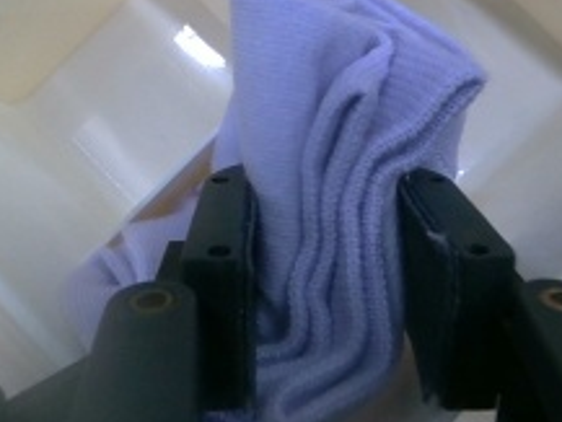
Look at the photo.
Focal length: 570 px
Between the folded lilac sock at 335,164 and pixel 63,213, the more distant from the lens is pixel 63,213.
The camera sees pixel 488,200 at a depth of 15.0 centimeters.
From the viewpoint of this photo, pixel 524,104 is 15.7 centimeters away.
In camera coordinates, pixel 527,143 has a depth of 15.4 centimeters.
Measured from the camera, the closer of pixel 508,345 and pixel 312,172 is pixel 508,345.
The folded lilac sock at 335,164 and pixel 63,213 are 7.1 centimeters apart.
